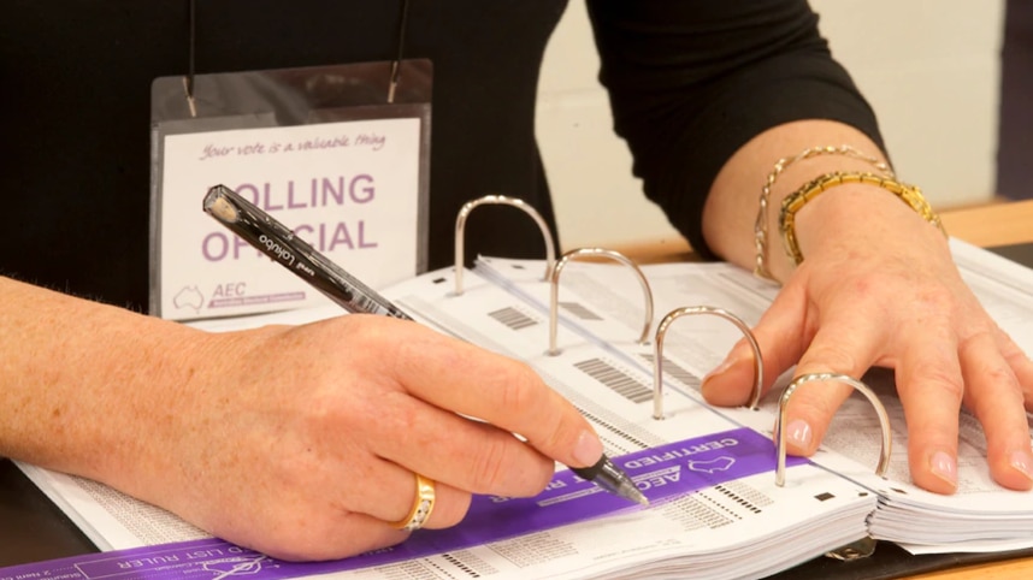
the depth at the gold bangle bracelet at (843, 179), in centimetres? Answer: 75.7
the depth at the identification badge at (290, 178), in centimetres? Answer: 76.9
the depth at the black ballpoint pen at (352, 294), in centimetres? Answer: 62.4
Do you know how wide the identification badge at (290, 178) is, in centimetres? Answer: 10.3
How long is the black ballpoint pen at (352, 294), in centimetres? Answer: 14.6
